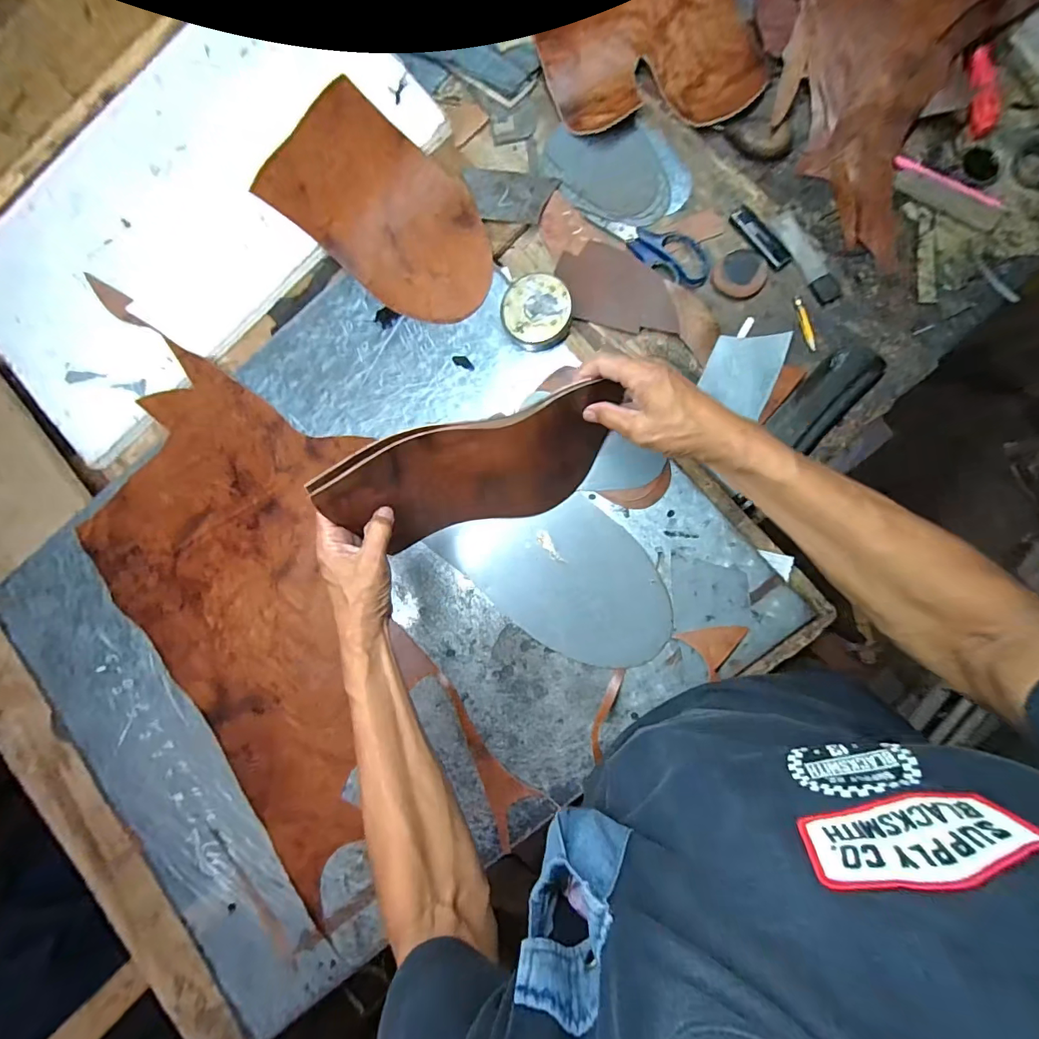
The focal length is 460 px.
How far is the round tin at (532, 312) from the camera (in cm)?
50.5
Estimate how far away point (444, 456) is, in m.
0.428
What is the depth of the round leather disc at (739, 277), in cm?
50.6
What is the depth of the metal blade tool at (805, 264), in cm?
50.1
